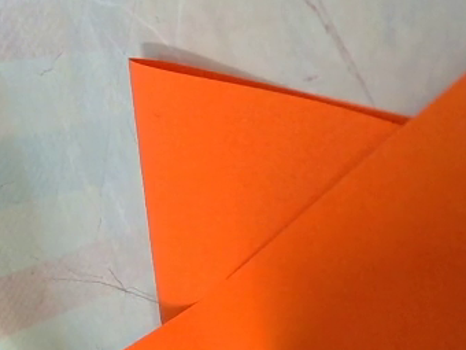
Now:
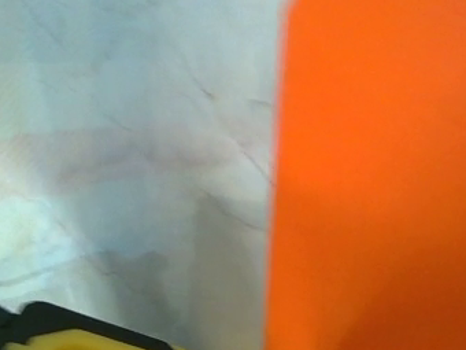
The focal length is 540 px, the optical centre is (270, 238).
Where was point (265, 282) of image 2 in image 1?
out of view
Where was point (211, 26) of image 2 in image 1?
[89, 307]
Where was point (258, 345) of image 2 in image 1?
out of view
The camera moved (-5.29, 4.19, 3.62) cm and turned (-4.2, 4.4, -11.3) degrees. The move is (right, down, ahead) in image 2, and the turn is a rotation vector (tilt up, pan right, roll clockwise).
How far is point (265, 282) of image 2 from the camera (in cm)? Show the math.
Same point in image 1: out of view, so can't triangulate
Depth by eye ≈ 12.0 cm
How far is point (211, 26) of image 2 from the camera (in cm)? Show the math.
Same point in image 1: (89, 307)
Lens distortion: small
Without the rotation = (89, 307) rotated by (4.2, -4.4, 11.3) degrees = (36, 227)
Disparity in y = 227 − 26 = 201 px
Pixels from centre = 227 − 238 = -11 px
Depth = (focal length × move down − pixels from centre × move ahead) ÷ disparity = (540 × 4.19 − (-11) × 3.62) ÷ 201 = (2262.6 − (-39.82)) ÷ 201 = 2302.42 ÷ 201 = 11.5 cm
